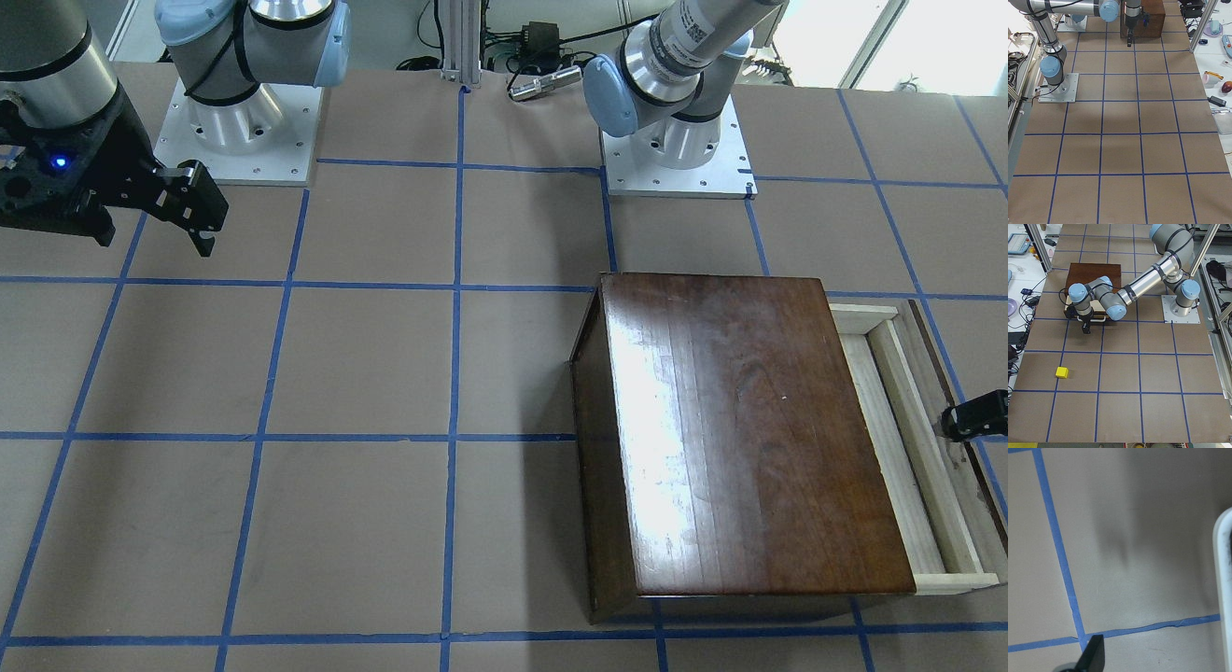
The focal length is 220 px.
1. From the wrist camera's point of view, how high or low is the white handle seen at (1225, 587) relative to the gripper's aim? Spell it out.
five centimetres up
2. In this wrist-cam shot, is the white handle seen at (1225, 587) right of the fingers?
yes
